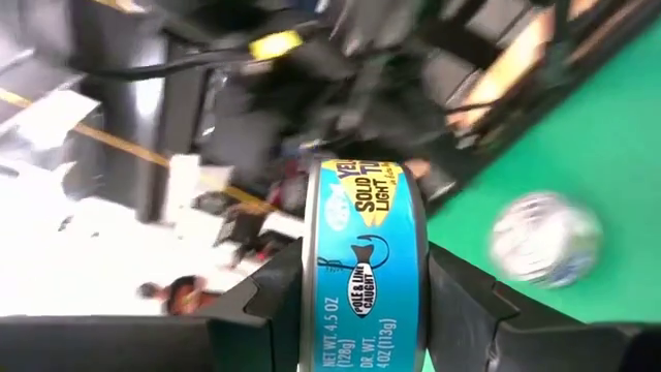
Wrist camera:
I'd like to know how much farther the label wall near x=368, y=270 is than point x=190, y=336 from where the camera is. (Unit: cm) Use a full sentence. Answer: The front-to-back separation from point x=190, y=336 back to the label wall near x=368, y=270 is 4.7 centimetres.
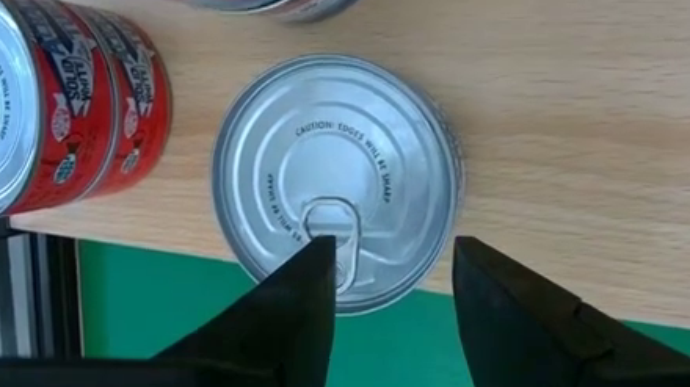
I'd like to know how much farther point x=24, y=118 is than point x=507, y=329 from where the camera is. (Unit: cm) Use a full sentence. Answer: The front-to-back separation from point x=507, y=329 back to point x=24, y=118 is 8.5 centimetres.
